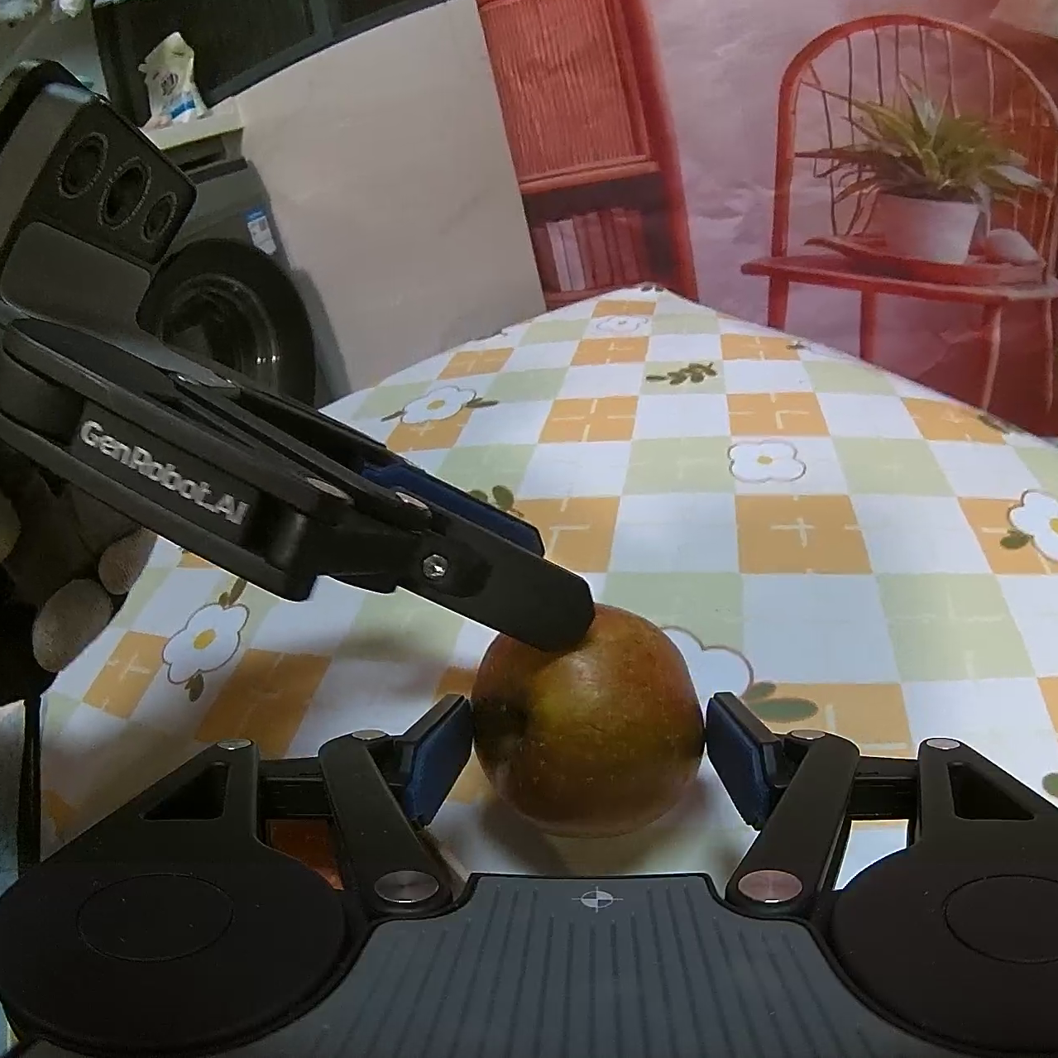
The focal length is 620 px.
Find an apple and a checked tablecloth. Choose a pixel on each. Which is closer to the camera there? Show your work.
Apple: pixel (590, 728), depth ≈ 12.2 cm
Checked tablecloth: pixel (867, 562), depth ≈ 23.7 cm
Comparison: 12.2 < 23.7
Closer: apple
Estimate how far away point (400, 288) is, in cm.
114.1
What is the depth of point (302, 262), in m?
1.11
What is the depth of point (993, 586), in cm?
21.3
